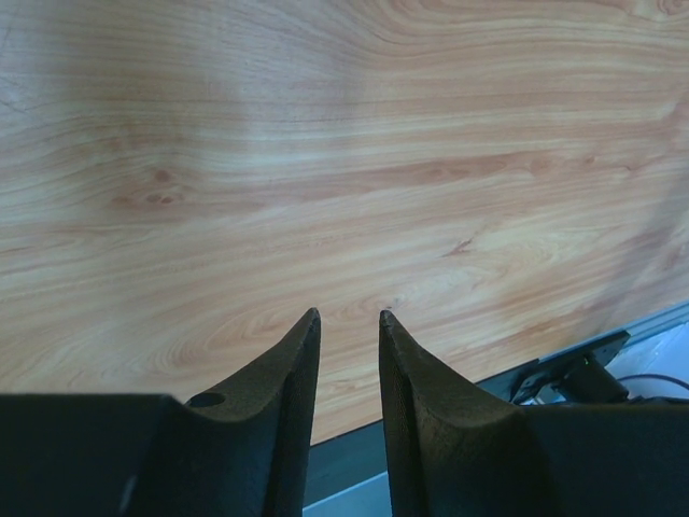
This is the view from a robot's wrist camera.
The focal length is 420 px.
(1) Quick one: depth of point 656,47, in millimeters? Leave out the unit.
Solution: 252
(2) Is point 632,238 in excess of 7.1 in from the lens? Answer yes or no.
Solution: yes
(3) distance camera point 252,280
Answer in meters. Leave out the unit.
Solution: 0.227
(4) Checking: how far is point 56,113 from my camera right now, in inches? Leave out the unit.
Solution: 5.6
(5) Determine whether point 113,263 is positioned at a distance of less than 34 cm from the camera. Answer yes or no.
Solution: yes
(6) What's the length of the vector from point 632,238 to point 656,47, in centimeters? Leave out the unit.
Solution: 20.6
